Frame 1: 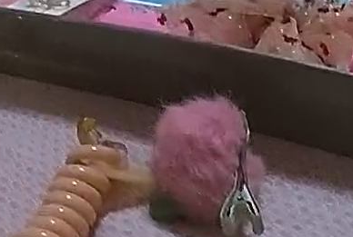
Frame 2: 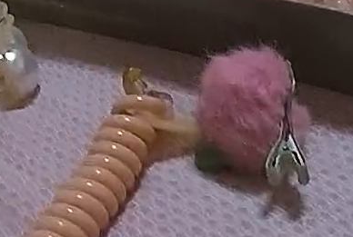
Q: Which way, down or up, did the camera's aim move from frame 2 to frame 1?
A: Up
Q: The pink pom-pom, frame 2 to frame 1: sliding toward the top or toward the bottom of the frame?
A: Toward the bottom
